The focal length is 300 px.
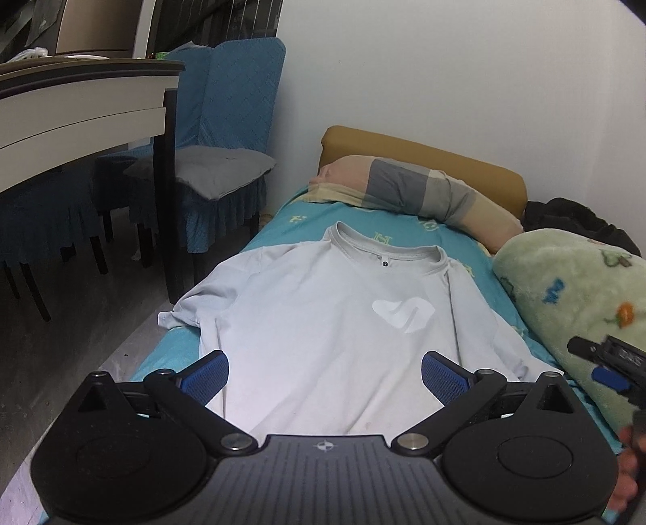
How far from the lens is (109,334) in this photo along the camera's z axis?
0.80 metres

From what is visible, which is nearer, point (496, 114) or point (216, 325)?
point (216, 325)

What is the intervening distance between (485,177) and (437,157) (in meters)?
0.20

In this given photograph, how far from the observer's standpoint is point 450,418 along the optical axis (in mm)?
69

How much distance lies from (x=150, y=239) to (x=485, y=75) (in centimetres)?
152.0

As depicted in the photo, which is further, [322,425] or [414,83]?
[414,83]

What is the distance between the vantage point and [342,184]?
0.82 metres

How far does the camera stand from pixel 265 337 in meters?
0.36

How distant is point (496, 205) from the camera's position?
800 mm

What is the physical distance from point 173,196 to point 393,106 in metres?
0.89

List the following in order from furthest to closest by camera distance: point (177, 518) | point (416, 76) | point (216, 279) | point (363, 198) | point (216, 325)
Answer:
point (416, 76) > point (363, 198) > point (216, 279) > point (216, 325) > point (177, 518)

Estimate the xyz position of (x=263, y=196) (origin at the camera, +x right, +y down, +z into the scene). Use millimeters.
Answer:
(-269, -352, 1188)

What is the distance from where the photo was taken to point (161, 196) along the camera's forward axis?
0.79 metres

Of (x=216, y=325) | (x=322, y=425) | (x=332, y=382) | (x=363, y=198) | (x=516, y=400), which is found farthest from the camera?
(x=363, y=198)

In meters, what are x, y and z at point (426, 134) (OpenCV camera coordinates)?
(0.390, -0.590, 1.060)

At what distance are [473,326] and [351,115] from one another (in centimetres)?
103.9

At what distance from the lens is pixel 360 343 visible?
36.4 centimetres

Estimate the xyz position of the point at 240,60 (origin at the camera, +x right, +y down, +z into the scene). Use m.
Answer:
(-0.361, -0.906, 0.950)

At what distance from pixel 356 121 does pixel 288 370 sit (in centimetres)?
111.8

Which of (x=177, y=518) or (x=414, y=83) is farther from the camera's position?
(x=414, y=83)

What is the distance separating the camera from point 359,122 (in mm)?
1121

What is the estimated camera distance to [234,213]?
3.426 ft

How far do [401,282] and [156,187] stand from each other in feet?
2.49
